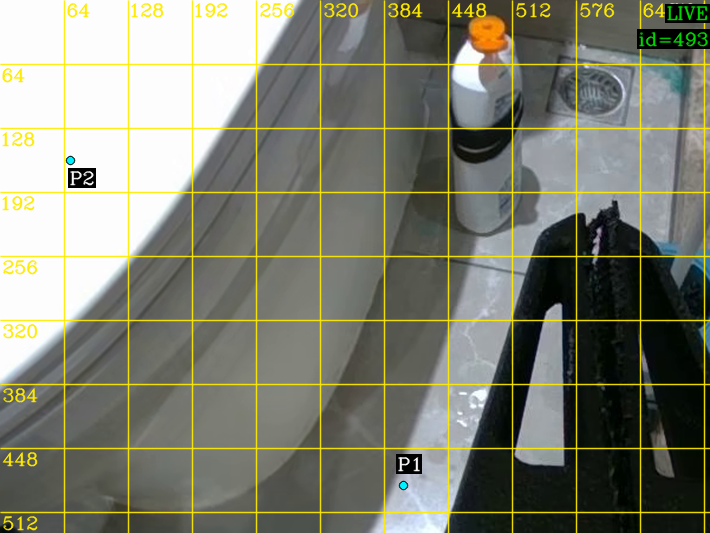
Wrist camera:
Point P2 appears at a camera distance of 39 cm.
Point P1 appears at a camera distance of 72 cm.
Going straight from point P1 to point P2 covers 45 cm.
